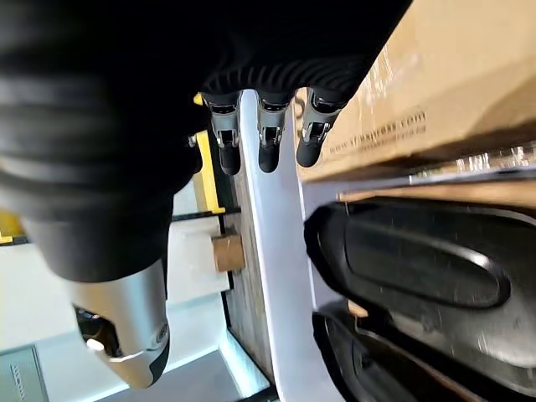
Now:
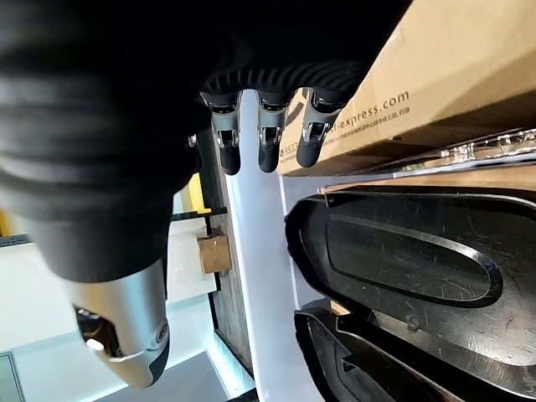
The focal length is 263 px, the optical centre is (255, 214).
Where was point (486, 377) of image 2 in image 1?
[495, 376]
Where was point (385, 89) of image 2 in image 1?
[403, 109]
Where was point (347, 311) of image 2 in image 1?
[365, 312]
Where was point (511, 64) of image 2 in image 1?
[519, 94]
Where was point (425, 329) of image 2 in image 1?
[439, 330]
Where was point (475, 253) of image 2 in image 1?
[485, 260]
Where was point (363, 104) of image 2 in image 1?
[382, 121]
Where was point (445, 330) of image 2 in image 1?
[458, 331]
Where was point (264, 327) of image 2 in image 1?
[282, 325]
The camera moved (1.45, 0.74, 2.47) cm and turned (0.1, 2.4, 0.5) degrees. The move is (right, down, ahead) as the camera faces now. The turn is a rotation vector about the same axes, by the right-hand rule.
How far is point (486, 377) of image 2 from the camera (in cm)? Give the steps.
Match in image 1: (495, 376)
Lens distortion: small
Corrected for the turn = (495, 376) rotated by (-0.1, -2.4, -0.5) degrees = (477, 369)
Parallax in x = 477 - 486 = -9 px, too small to triangulate
Estimated depth ≈ 19.7 cm
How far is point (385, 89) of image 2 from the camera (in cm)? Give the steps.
Match in image 1: (403, 109)
Lens distortion: small
Corrected for the turn = (403, 109) rotated by (-0.1, -2.4, -0.5) degrees = (388, 111)
Parallax in y = 111 - 89 = 22 px
Pixels from centre = 111 - 214 = -103 px
Depth = (focal length · move down - pixels from centre · move ahead) / parallax = (263 · 0.74 - (-103) · 2.47) / 22 = (194.62 - (-254.41)) / 22 = 449.03 / 22 = 20.4 cm
